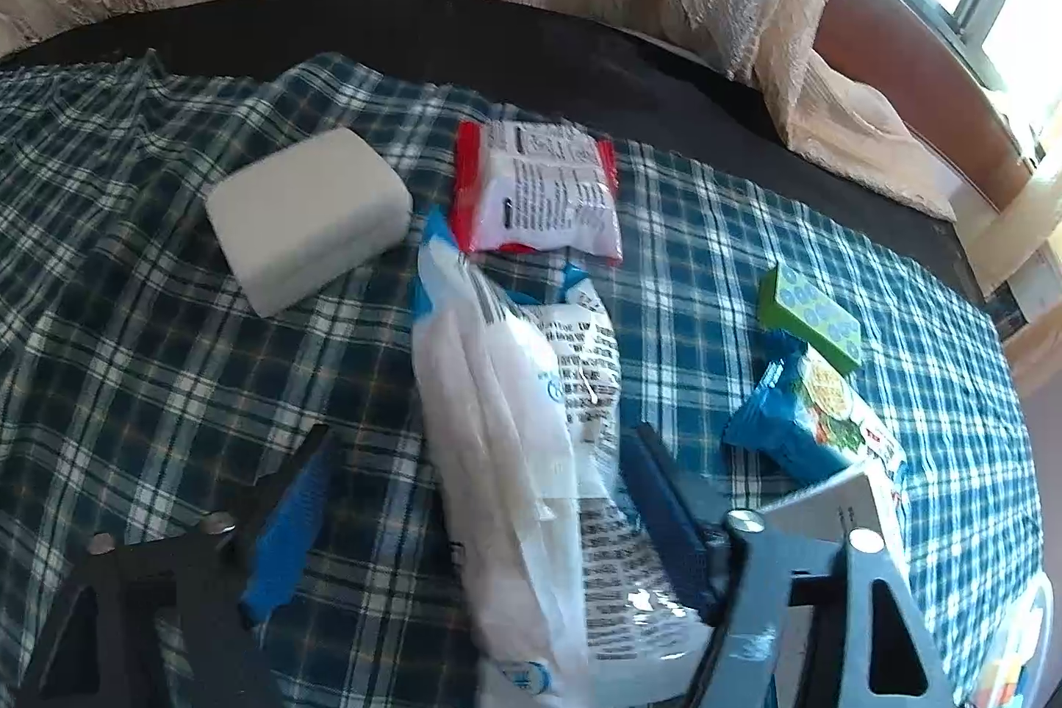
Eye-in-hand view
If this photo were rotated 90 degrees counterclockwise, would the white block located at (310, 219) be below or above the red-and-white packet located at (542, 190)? below
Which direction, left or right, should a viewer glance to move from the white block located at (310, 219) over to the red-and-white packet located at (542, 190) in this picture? right
